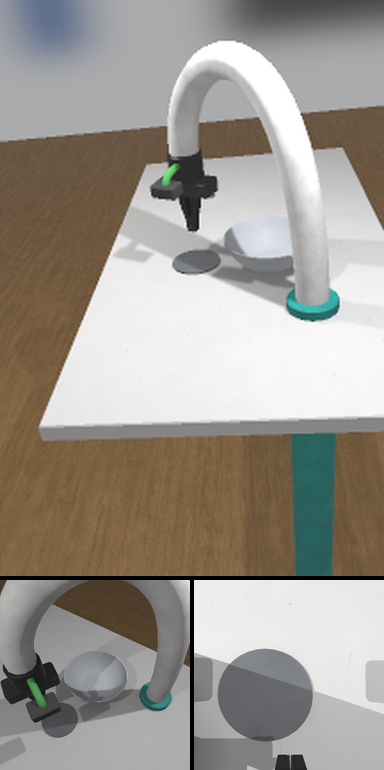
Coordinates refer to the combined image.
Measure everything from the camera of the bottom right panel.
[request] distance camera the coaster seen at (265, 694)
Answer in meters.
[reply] 0.159 meters
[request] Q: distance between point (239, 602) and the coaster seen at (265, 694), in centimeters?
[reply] 9.8 centimeters
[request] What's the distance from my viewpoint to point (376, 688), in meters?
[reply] 0.167 meters
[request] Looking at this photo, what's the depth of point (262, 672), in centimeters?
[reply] 15.7 centimeters
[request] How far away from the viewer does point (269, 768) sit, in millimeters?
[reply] 173 millimeters
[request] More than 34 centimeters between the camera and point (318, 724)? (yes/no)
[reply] no
